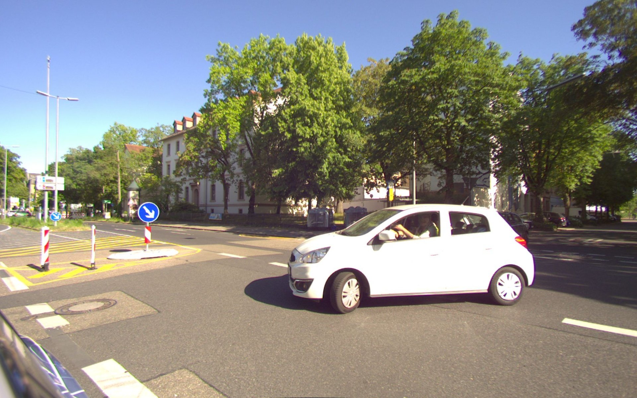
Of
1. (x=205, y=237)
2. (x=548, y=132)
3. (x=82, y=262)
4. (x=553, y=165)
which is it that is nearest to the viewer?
(x=82, y=262)

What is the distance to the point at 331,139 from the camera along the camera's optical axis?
83.3 feet

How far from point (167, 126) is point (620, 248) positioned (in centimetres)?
6884

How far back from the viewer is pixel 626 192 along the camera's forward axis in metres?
55.8

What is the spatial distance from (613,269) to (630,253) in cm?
501

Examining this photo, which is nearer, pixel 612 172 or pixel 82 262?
pixel 82 262

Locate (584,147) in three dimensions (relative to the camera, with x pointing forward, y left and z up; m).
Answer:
(30.28, -24.75, 4.44)

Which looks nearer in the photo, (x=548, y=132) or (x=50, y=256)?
(x=50, y=256)

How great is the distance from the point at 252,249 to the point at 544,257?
871 cm

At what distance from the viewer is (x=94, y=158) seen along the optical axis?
51497mm

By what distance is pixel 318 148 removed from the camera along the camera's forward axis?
25075mm

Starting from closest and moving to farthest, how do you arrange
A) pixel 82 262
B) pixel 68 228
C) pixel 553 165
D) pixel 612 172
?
pixel 82 262 < pixel 68 228 < pixel 553 165 < pixel 612 172

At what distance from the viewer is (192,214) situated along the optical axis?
39.4 m

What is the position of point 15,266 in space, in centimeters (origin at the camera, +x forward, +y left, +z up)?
(786, 707, -159)

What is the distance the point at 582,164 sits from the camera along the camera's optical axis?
34432mm

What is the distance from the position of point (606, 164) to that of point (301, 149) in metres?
39.7

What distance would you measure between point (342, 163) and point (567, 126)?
2204 cm

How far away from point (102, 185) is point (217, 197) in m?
17.4

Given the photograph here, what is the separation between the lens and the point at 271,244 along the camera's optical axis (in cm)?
1378

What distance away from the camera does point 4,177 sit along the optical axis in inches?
1688

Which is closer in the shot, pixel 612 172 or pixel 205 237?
pixel 205 237

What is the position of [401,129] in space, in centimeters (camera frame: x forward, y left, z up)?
(1660, -440, 332)

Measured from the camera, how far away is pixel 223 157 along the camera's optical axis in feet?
120
